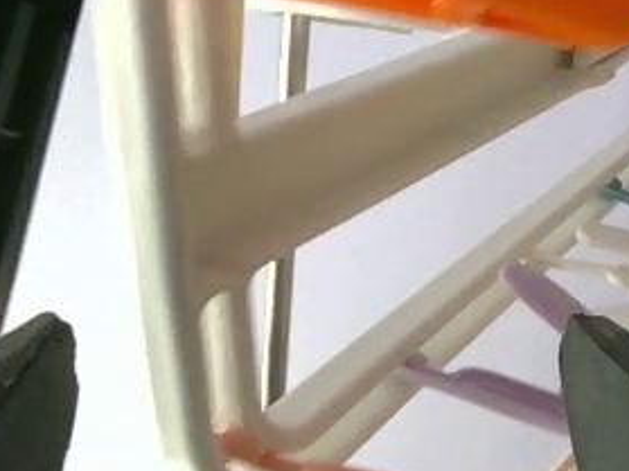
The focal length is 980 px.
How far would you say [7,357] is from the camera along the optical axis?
0.405 ft

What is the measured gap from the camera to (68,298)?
74.0 centimetres

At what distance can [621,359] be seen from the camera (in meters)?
0.122

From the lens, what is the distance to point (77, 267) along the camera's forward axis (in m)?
0.739

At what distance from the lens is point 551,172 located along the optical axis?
0.574 metres

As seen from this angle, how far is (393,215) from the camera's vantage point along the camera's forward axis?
62.2 centimetres
